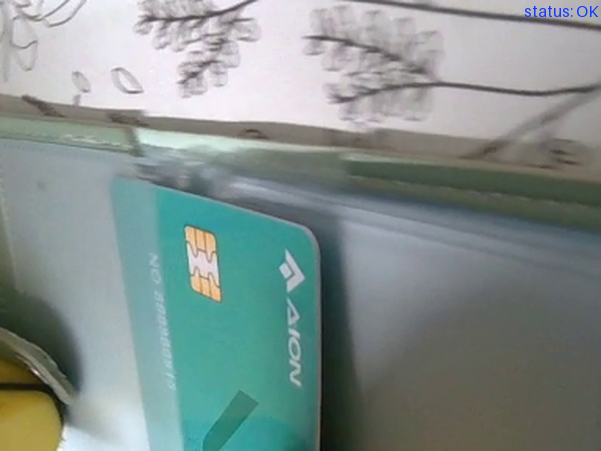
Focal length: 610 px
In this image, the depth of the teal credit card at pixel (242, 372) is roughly 9.4 centimeters.
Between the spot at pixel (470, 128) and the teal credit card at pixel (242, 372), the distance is 5.0 centimeters.
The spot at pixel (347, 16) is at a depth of 7.9 centimeters.
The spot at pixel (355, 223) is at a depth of 7.7 centimeters.
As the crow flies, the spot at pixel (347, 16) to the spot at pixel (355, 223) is 2.6 centimeters.
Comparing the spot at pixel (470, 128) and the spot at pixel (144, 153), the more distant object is the spot at pixel (144, 153).
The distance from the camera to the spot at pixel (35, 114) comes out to 12.8 centimeters.
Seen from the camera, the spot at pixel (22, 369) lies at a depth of 14.4 centimeters.
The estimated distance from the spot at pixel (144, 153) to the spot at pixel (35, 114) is 3.8 centimeters.
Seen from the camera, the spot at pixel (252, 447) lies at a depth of 9.7 centimeters.
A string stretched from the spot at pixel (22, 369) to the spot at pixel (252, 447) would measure 7.5 centimeters.
